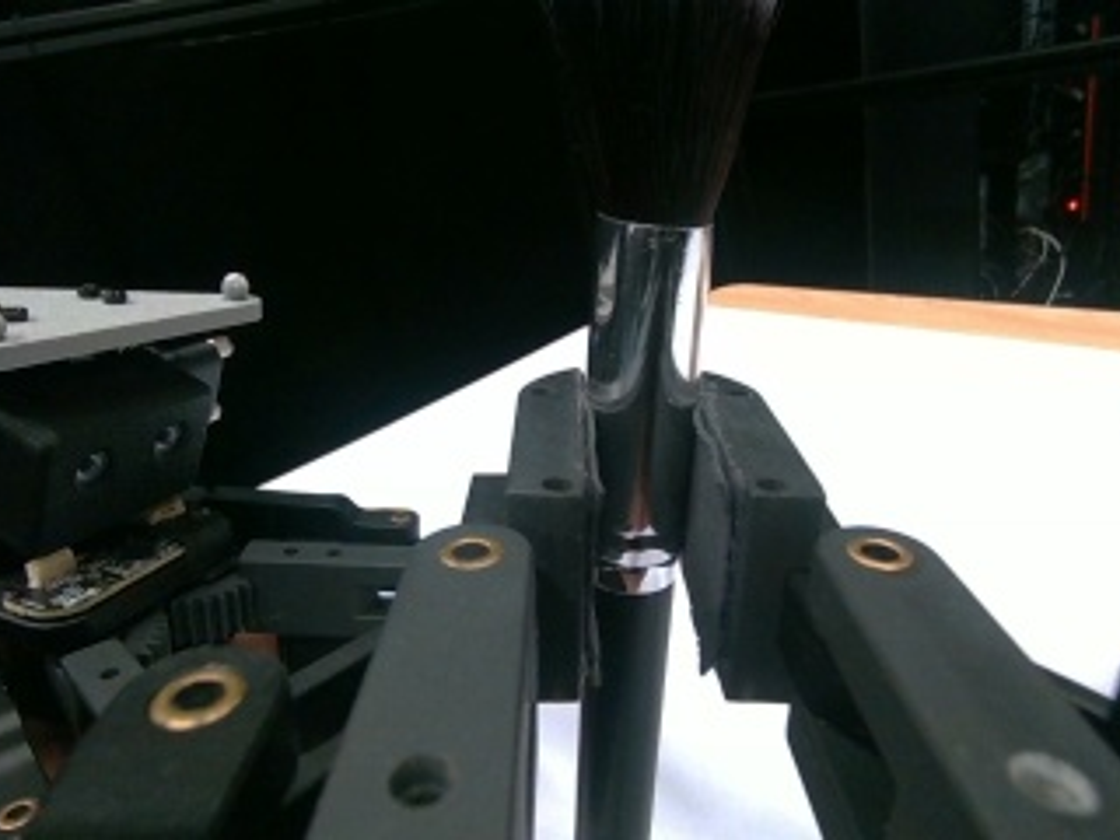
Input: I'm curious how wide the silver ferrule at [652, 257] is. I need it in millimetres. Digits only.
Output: 12
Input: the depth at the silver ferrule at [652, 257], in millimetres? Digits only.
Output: 81
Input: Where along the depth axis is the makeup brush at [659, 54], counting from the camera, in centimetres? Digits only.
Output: 7.2
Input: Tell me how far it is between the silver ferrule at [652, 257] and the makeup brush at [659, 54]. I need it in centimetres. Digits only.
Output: 2.0
